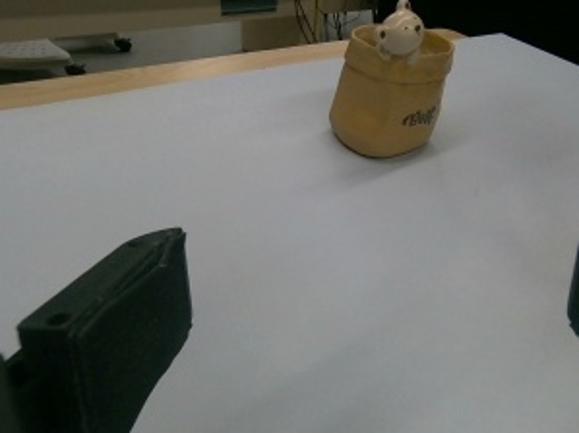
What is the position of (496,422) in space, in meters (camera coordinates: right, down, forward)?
(0.085, 0.085, 0.163)

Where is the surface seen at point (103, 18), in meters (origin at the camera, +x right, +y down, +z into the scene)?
(-0.547, -0.590, 1.316)

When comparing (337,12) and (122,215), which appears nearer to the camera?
(122,215)

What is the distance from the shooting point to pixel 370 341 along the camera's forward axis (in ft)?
0.63

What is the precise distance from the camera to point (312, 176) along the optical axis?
0.954ft

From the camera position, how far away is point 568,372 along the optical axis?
0.18 meters

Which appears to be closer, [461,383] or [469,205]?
[461,383]

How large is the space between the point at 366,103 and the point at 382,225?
0.09m

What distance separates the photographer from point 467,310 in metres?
0.21

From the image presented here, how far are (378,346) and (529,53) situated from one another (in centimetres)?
52.3

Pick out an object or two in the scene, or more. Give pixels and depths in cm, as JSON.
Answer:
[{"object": "pouch", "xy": [394, 95], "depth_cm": 27.9}]

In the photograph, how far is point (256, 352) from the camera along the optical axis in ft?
0.61

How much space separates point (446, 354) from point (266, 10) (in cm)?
154.9

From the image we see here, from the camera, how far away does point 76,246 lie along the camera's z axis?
0.23m

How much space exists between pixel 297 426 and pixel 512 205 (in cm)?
20.9

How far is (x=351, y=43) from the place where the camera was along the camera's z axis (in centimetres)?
28.6

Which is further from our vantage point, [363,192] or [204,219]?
[363,192]

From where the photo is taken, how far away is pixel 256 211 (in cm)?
26.1
